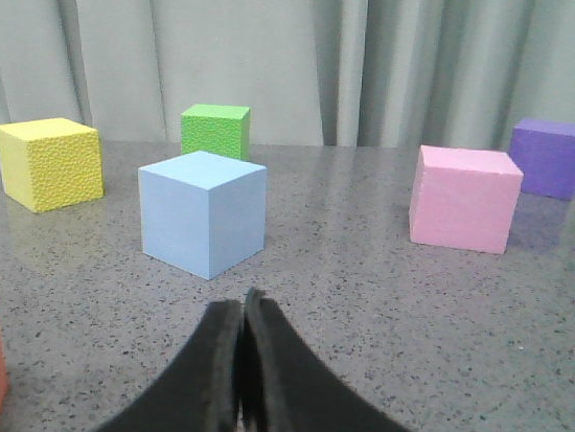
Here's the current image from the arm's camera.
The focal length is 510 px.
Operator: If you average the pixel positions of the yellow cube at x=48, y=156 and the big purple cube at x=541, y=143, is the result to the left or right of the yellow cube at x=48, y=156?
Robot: right
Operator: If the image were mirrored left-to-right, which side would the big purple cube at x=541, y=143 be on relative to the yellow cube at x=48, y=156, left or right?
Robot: left
